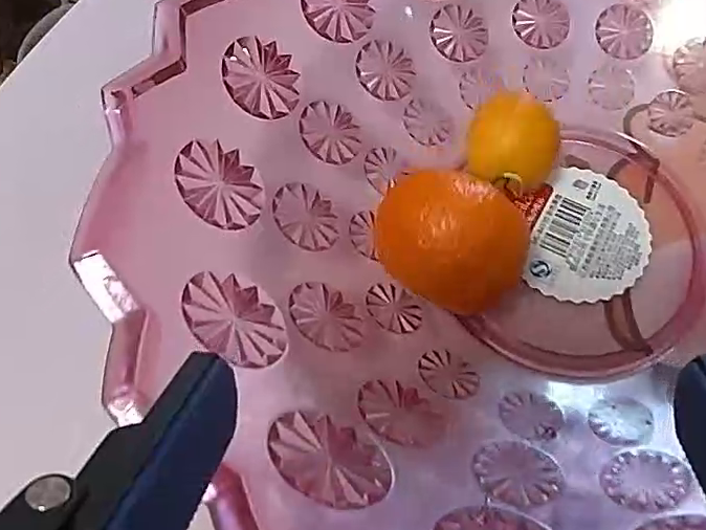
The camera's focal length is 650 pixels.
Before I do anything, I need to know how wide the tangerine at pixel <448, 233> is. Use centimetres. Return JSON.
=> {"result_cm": 4.5}
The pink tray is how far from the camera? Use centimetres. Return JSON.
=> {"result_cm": 14.1}
